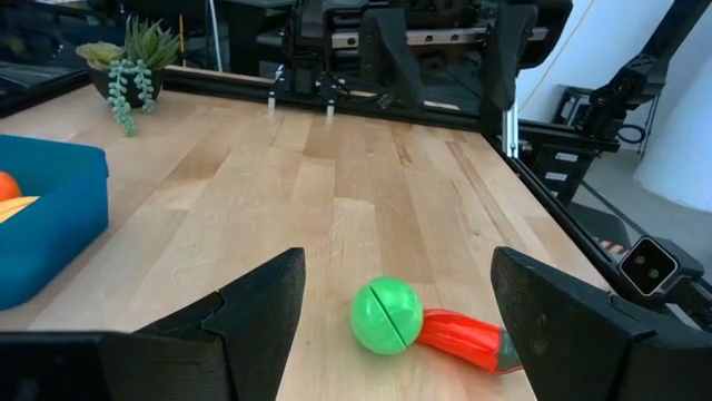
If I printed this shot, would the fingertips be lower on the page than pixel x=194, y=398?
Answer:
No.
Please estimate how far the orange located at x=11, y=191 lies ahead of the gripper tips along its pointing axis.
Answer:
17.3 cm.
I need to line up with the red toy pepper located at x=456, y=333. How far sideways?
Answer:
About 5.5 cm right.
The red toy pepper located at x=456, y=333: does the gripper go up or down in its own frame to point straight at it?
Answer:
It's down.
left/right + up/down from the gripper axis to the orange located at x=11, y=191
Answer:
Go 28.8 cm left and 3.1 cm down.
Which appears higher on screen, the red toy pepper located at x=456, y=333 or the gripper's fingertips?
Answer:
In the image, the gripper's fingertips appear higher than the red toy pepper located at x=456, y=333.
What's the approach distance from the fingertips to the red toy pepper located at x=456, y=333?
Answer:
10.2 cm more.
